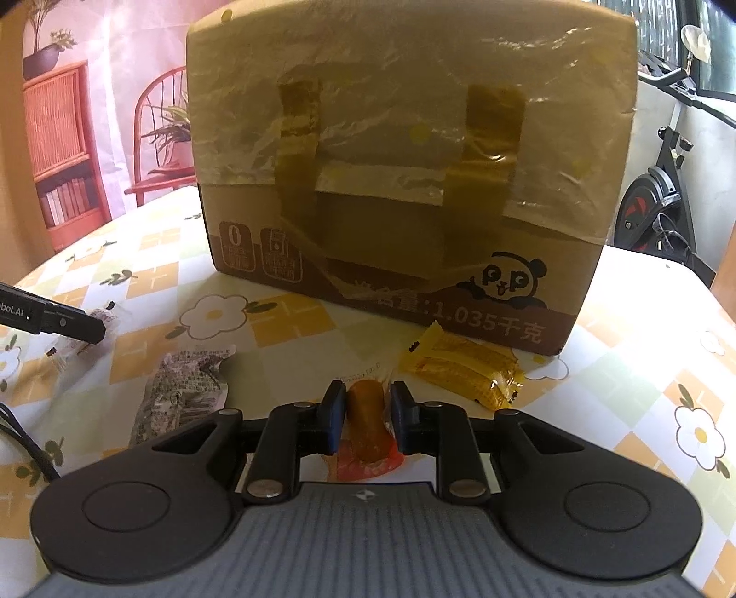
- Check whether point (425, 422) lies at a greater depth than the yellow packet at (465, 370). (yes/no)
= No
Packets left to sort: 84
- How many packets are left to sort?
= 84 packets
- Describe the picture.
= A black gripper holds a small orange-brown item above a table with a floral checked cloth, with small packets and a large panda-printed carton nearby and an exercise bike in the background.
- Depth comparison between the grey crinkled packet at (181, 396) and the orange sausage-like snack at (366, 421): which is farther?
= grey crinkled packet
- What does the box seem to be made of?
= Brown cardboard
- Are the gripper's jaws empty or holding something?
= Holding something
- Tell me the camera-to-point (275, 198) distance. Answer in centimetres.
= 21.3
